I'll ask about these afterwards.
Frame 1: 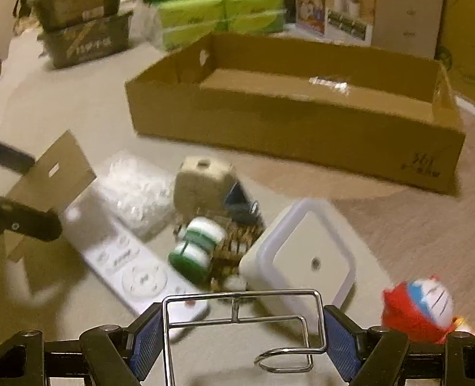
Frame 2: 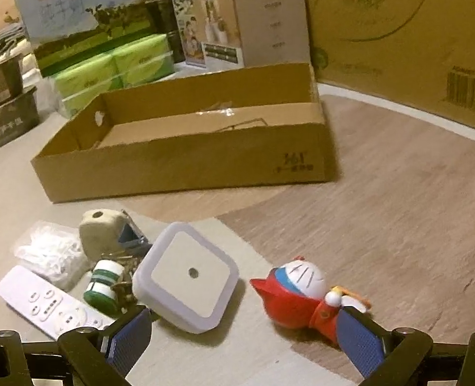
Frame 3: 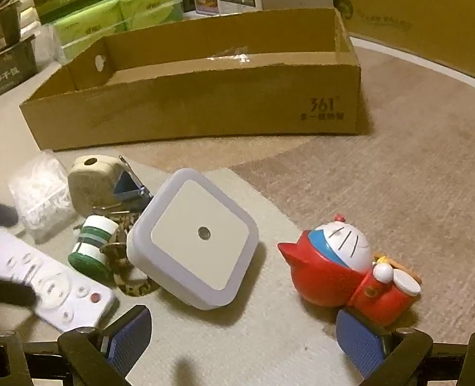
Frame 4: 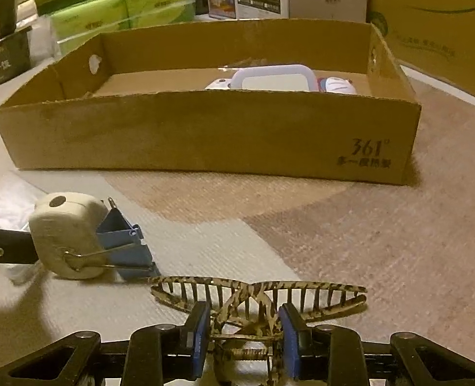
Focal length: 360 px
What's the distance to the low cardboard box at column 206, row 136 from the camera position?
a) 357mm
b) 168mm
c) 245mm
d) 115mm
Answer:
c
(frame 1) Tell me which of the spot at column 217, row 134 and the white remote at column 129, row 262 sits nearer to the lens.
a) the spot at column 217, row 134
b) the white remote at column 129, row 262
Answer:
b
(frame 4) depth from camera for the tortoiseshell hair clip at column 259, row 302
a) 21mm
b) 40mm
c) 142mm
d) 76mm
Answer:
c
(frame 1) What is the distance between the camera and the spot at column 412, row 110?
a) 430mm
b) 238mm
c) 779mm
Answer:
a
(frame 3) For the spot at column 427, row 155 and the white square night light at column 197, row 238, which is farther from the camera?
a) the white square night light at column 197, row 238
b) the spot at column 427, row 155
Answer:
b
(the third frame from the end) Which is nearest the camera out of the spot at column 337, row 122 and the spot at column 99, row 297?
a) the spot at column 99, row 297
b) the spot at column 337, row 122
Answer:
a
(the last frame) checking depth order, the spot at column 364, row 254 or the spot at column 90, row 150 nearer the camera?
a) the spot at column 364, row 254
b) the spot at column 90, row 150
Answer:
a
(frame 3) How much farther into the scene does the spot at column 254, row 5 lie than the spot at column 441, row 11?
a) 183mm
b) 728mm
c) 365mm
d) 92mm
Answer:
d
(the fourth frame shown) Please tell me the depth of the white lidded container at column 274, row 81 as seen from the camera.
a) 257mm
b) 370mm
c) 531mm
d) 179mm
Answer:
a
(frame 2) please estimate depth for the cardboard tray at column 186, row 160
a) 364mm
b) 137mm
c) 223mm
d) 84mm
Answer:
a
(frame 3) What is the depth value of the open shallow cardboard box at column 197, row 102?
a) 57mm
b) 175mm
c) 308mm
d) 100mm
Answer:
c
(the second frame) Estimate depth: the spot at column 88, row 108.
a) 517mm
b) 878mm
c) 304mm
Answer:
a
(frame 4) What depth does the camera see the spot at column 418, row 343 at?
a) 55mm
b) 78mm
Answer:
b
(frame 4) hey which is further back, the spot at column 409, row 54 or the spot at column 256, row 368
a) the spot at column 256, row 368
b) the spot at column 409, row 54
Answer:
b
